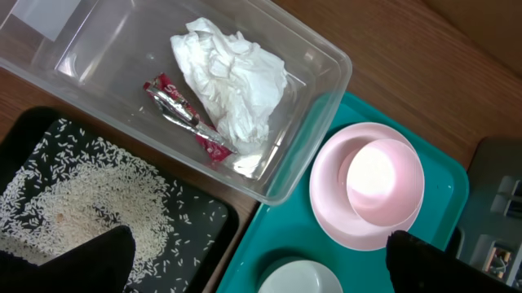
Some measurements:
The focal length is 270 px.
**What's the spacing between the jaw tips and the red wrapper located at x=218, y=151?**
From the end effector fingertips to the red wrapper located at x=218, y=151 it is 25.3 cm.

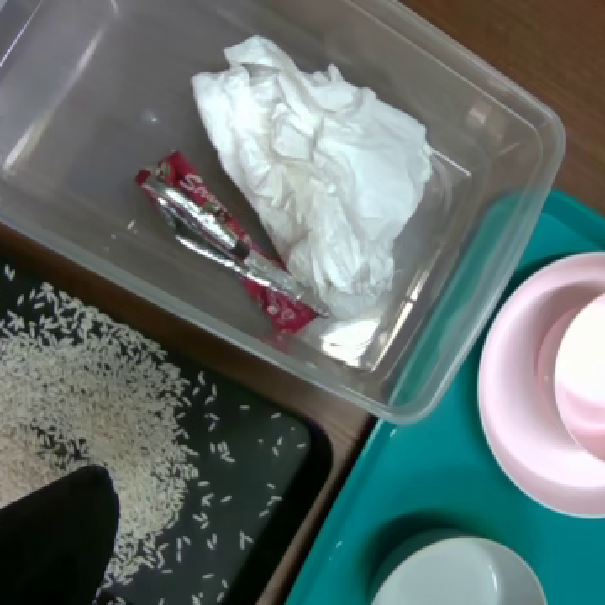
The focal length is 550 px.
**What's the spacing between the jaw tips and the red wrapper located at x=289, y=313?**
From the end effector fingertips to the red wrapper located at x=289, y=313 it is 25.3 cm.

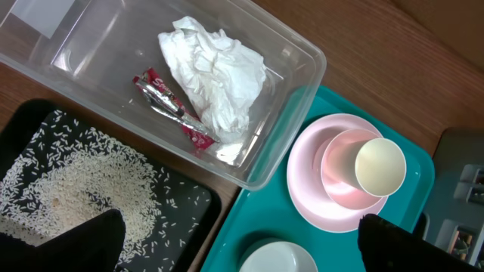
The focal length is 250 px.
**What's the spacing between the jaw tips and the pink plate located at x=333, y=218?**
From the end effector fingertips to the pink plate located at x=333, y=218 it is 34.7 cm.

